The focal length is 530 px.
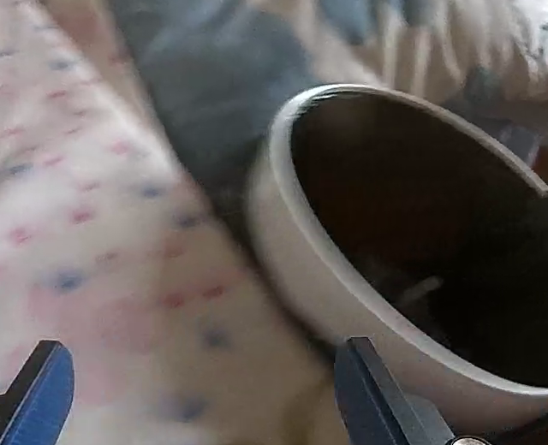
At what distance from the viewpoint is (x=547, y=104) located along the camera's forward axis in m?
0.548

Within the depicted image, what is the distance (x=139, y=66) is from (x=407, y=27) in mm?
213

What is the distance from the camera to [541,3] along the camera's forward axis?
0.495 m

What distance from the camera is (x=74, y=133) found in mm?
226

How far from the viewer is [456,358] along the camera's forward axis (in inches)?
6.61

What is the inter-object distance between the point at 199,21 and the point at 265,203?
17.7cm

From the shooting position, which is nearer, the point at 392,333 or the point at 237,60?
the point at 392,333

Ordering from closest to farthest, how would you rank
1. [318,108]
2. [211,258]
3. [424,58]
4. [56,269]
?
[56,269]
[211,258]
[318,108]
[424,58]

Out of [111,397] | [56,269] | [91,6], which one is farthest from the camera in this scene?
[91,6]

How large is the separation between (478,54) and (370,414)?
410 mm

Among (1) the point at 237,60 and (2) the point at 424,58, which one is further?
(2) the point at 424,58

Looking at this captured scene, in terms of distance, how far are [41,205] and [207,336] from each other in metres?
0.085

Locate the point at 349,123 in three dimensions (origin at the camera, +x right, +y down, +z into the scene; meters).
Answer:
(0.044, -0.056, 0.297)

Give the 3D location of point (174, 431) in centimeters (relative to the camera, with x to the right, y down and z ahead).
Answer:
(-3.0, 6.6, 15.5)

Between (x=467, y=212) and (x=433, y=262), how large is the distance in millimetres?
42

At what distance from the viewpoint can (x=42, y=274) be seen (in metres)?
0.178

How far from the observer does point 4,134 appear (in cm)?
21.7

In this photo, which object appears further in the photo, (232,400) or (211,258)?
(211,258)

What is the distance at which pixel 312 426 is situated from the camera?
0.170 meters

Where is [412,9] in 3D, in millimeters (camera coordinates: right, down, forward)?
(117, -170, 396)

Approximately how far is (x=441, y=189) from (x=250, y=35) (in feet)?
0.523

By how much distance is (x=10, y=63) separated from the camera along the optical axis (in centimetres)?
25.2

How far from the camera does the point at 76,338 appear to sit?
166 millimetres
